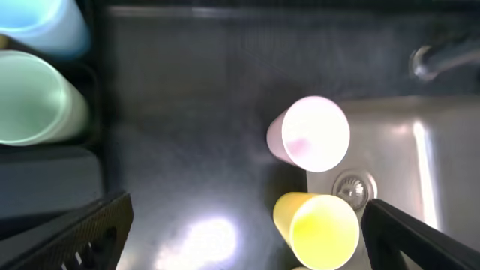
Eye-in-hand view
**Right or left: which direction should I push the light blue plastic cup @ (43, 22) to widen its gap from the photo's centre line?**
Left

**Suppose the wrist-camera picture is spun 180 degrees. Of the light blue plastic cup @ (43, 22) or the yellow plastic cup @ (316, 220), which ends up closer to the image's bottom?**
The light blue plastic cup

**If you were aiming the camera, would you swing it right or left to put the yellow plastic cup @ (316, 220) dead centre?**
Right

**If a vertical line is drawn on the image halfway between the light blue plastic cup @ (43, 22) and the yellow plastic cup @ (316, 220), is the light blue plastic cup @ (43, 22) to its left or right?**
Left

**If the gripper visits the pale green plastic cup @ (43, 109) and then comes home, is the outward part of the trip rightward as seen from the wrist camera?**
No

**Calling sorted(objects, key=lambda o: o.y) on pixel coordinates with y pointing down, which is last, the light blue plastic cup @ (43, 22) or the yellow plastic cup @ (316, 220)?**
The yellow plastic cup

